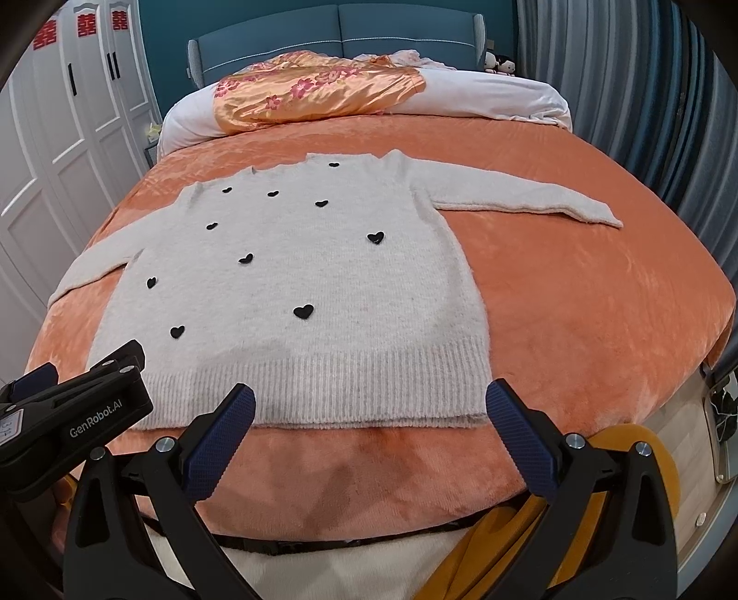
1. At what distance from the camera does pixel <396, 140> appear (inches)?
approx. 25.7 inches
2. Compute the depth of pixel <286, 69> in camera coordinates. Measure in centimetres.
approx. 76.7 centimetres
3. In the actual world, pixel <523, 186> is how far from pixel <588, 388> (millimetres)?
approx. 383 millimetres
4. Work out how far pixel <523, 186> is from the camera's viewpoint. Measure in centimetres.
approx. 44.9 centimetres
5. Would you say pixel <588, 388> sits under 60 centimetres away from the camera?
yes
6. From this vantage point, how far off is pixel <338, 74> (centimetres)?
approx. 73.7 centimetres
